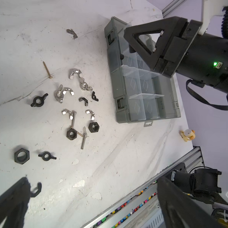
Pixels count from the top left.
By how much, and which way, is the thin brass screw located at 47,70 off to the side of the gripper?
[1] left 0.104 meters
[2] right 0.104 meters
1
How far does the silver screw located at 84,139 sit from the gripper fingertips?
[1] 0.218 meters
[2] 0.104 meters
1
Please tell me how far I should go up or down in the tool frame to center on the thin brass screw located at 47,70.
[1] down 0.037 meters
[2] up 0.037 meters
2
